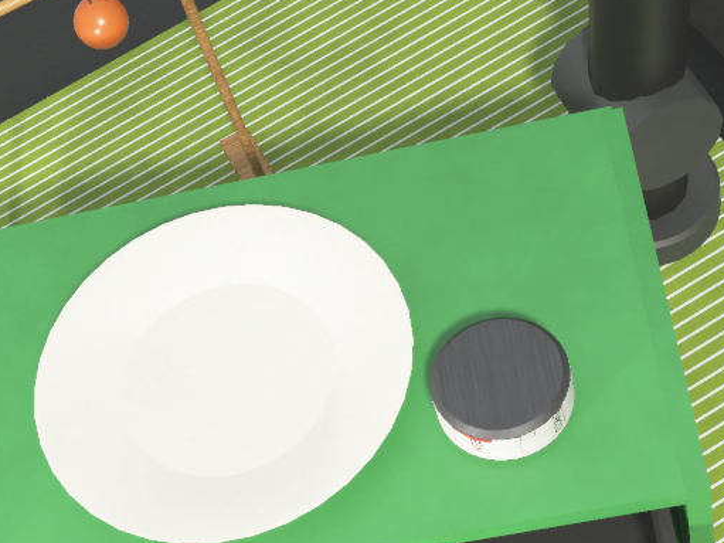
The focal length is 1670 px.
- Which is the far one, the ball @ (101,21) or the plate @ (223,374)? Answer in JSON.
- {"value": "ball"}
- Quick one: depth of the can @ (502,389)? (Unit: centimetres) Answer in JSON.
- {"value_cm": 100}
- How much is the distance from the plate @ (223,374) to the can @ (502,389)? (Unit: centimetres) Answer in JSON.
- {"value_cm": 19}
